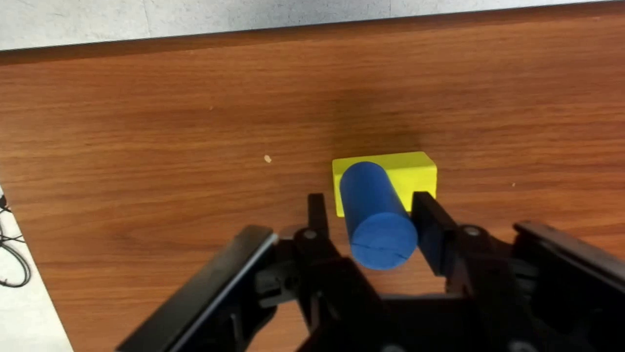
(1) Tell me which of the blue cylinder at <381, 228> and the yellow block at <408, 166> sits nearer to the lens.
Solution: blue cylinder
(2) The blue cylinder at <381, 228>: how wide (cm)? Leave out the unit.
Solution: 2.6
(3) Please give distance of the yellow block at <408, 166> from the blue cylinder at <381, 228>. (Unit: cm) Leave out the unit.
Solution: 6.7
